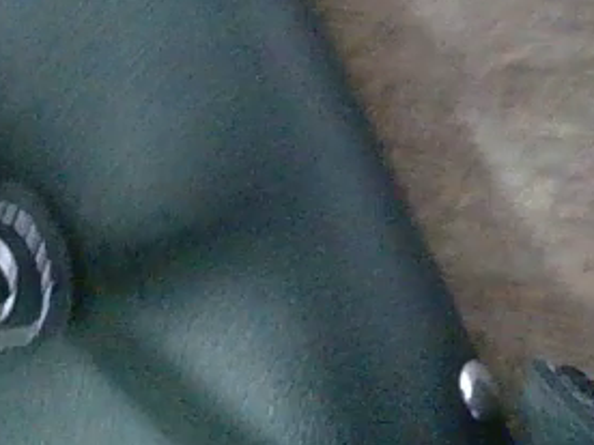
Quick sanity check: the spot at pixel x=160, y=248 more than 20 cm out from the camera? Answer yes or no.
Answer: No
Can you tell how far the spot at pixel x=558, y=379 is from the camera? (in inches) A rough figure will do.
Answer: Roughly 3 in
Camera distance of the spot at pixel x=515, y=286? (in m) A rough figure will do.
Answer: Roughly 0.10 m
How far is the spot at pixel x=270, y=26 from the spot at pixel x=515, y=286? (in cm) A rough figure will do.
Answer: Roughly 4 cm
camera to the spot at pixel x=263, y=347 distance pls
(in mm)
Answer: Roughly 98 mm
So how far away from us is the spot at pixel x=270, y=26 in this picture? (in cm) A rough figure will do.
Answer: Roughly 9 cm
